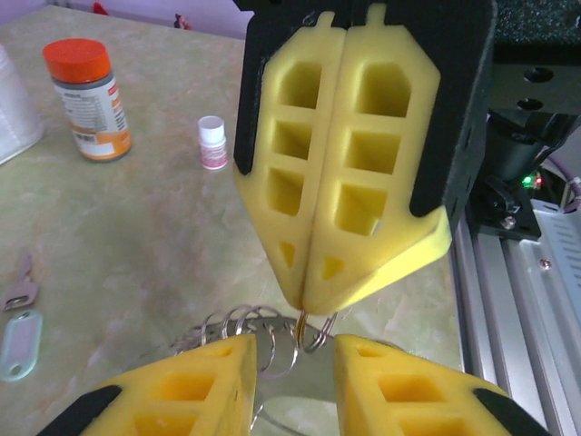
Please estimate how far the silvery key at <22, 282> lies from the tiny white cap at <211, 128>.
20.6 centimeters

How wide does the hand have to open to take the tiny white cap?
2.5 centimeters

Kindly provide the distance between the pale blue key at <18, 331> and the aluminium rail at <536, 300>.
41.0 centimeters

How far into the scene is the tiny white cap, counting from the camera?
35.5 centimeters

